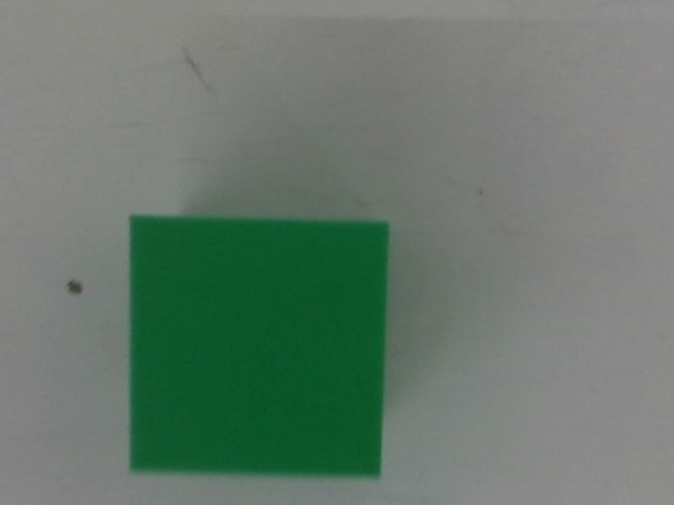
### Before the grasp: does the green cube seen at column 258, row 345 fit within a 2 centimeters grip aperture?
No.

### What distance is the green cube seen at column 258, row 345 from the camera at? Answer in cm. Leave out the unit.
18.2

